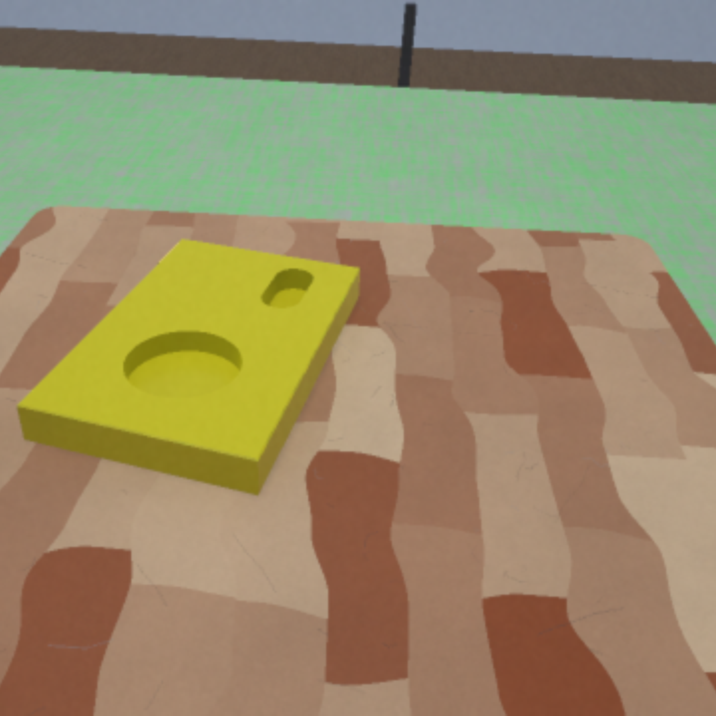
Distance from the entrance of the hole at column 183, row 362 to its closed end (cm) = 0.8
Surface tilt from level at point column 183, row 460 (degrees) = 90
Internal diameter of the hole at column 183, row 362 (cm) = 3.7
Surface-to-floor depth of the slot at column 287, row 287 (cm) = 0.9
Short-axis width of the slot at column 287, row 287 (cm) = 1.4
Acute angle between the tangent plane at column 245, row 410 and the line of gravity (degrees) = 90
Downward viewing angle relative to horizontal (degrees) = 34
